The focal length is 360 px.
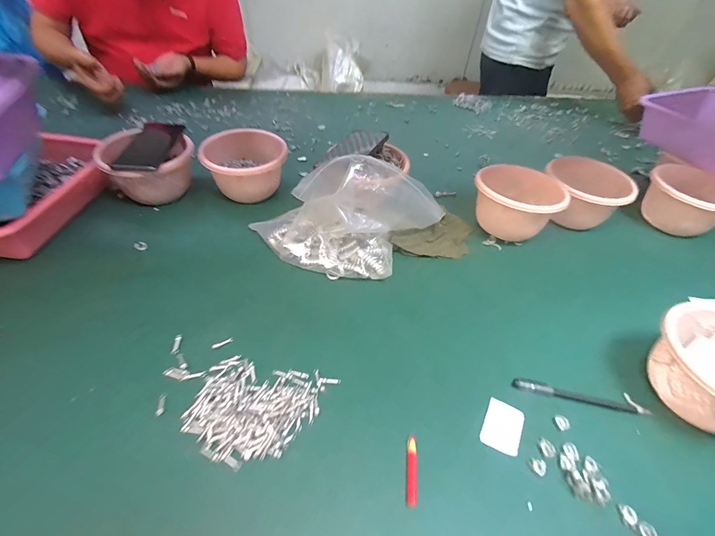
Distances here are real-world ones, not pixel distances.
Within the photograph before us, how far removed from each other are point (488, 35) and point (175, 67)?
3.221 ft

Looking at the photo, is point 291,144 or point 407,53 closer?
point 291,144

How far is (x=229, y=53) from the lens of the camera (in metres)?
1.15

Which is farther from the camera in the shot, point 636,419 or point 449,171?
point 449,171

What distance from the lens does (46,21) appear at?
0.93m

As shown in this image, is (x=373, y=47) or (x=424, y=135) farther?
(x=373, y=47)

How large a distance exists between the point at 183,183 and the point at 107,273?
216mm

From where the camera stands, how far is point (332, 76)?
4.981 feet

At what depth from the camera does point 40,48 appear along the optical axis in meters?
0.98

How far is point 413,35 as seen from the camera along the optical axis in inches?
70.23

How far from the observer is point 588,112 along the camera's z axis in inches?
41.99

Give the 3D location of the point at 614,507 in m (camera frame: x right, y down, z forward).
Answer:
(0.250, 0.232, 0.345)

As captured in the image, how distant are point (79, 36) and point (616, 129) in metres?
1.54

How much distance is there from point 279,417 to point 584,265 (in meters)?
0.54

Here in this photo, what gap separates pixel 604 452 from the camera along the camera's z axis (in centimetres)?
38.3

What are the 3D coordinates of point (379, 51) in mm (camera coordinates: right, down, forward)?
(113, -1098, 1805)

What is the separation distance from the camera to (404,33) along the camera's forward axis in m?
1.77

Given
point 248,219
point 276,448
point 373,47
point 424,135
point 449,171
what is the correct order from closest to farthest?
point 276,448, point 248,219, point 449,171, point 424,135, point 373,47

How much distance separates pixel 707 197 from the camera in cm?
64.7

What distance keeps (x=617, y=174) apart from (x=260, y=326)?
655 mm

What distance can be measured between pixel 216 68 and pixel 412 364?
1087mm

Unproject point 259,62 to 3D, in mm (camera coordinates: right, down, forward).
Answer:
(-463, -972, 1680)

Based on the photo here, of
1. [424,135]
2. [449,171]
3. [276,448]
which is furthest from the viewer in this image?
[424,135]
